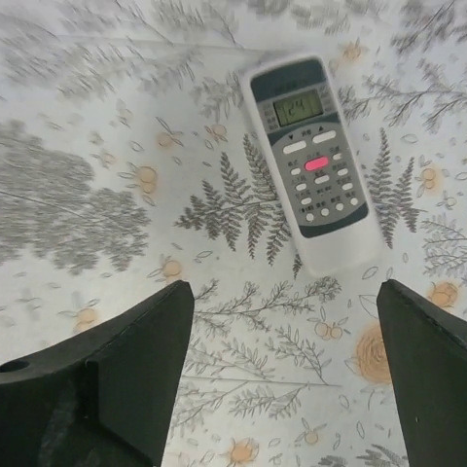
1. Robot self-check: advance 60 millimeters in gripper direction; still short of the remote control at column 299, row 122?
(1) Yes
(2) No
1
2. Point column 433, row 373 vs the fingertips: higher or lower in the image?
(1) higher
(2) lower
2
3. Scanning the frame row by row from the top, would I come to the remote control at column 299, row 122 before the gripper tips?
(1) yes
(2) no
1
